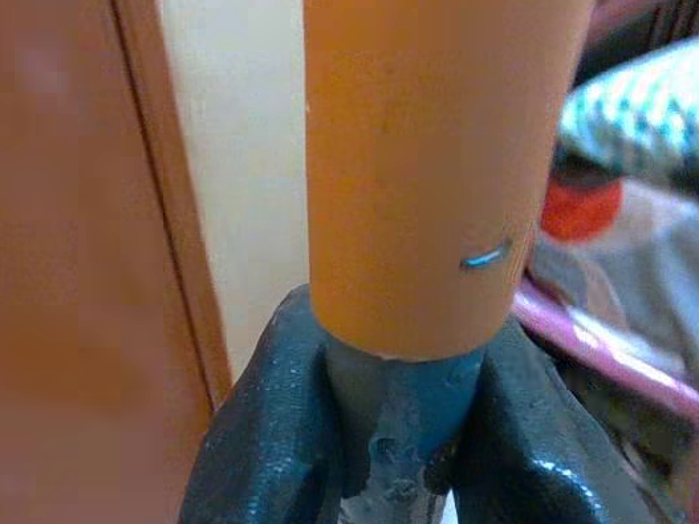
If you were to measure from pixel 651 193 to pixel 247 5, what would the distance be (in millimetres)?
528

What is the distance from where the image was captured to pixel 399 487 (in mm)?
74

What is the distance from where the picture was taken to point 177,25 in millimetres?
534

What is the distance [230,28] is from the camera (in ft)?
1.874

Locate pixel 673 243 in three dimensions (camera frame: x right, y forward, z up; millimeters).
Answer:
(399, 675, 23)

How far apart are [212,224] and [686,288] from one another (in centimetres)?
59.4

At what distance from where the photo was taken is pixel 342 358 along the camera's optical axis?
6.4cm

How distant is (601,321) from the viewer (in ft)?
2.556

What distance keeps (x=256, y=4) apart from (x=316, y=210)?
59.0cm

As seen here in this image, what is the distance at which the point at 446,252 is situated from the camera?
5.5 centimetres

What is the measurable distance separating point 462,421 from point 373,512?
0.074 ft

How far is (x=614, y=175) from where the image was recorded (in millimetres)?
704

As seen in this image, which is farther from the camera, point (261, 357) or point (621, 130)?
point (621, 130)

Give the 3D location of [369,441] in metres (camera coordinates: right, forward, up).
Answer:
(0.003, 0.069, -0.023)

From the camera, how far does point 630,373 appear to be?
0.739 m

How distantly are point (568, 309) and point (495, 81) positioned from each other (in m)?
0.835

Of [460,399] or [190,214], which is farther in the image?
[190,214]

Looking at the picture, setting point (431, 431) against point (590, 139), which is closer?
point (431, 431)

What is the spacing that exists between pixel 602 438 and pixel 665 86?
73.4 cm

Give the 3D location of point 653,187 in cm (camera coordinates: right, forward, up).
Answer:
(37.6, 68.0, 9.2)

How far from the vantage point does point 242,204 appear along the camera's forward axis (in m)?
0.695
